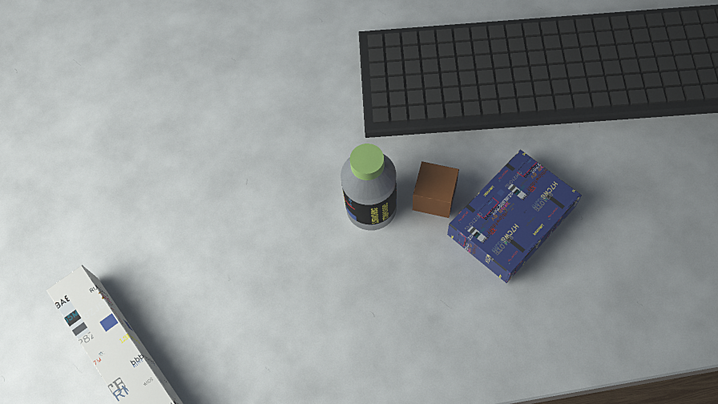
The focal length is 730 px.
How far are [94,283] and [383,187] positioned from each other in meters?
0.282

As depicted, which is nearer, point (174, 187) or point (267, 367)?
point (267, 367)

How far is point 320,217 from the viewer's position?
73.5 centimetres

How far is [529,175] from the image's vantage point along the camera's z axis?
0.709 m

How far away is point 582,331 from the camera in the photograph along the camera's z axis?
67.3 centimetres

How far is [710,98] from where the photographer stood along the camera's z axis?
0.750 m

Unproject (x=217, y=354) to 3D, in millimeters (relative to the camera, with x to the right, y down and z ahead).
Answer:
(-132, 143, 683)

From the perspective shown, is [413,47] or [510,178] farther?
[413,47]

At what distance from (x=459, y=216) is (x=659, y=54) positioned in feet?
0.954

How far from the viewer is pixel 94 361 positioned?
0.645 metres

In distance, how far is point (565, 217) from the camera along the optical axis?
71.6cm

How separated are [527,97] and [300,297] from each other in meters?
0.314

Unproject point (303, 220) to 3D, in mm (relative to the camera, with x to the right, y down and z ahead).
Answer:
(-56, 19, 734)

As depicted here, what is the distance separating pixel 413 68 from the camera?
2.567 feet

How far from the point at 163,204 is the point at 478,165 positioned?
0.327m

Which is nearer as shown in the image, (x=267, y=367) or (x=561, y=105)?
(x=267, y=367)

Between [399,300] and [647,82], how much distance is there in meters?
0.347

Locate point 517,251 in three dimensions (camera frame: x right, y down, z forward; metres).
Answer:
(0.147, 0.046, 0.678)

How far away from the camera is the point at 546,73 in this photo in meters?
0.771

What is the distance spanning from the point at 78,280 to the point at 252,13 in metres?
0.364

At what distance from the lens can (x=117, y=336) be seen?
653 mm
